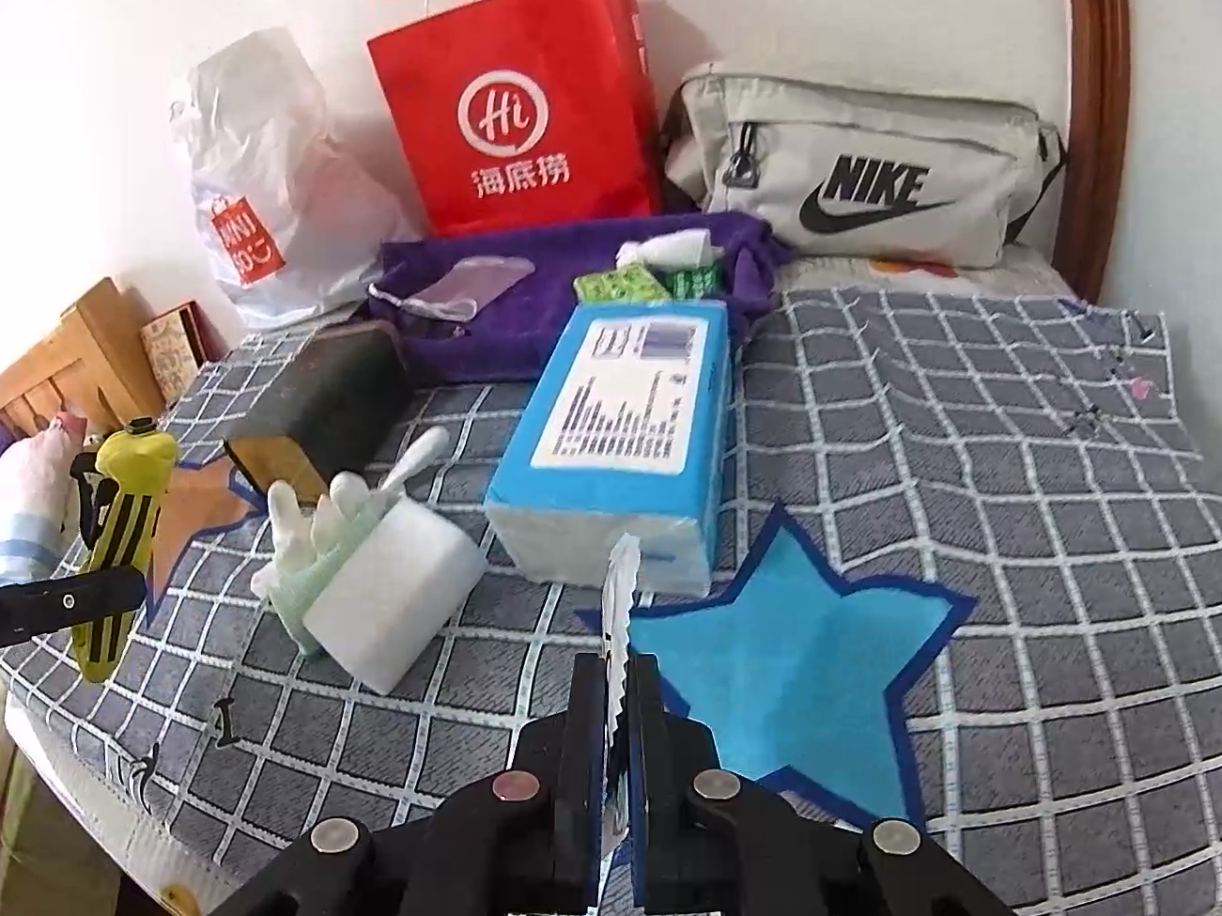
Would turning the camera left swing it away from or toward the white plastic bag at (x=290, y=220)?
Toward.
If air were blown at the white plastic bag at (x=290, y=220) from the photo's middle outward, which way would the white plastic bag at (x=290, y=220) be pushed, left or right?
Left.
